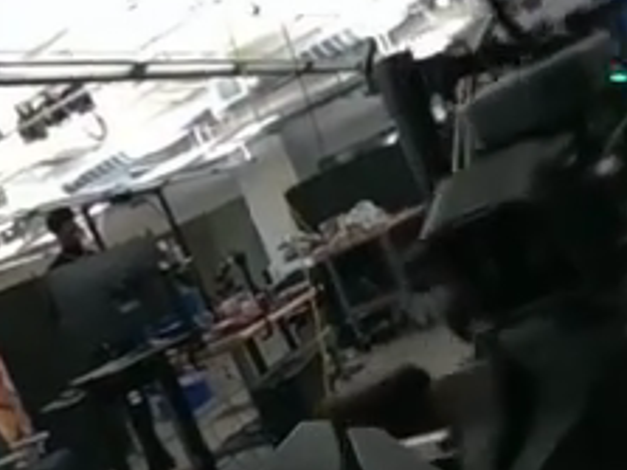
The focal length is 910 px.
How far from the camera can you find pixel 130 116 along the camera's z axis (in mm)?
5282

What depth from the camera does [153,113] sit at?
17.379 feet

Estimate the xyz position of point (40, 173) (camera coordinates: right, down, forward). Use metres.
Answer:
(-1.571, -0.351, 5.183)

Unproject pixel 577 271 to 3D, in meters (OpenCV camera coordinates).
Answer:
(0.086, 0.012, 0.304)

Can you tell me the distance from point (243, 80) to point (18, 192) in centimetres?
144.5

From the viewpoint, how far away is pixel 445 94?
1181 millimetres

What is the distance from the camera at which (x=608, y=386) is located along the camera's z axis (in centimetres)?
27.1

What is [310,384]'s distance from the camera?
419.9cm

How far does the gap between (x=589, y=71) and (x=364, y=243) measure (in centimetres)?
494.2

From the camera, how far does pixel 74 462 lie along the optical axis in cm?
475.5

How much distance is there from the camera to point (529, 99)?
1.146 ft

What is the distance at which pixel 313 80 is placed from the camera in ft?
17.722

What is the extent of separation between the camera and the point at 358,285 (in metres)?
5.256

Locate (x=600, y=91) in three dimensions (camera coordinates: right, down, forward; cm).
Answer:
(10.6, -5.3, 35.0)

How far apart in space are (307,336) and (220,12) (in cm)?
192.3
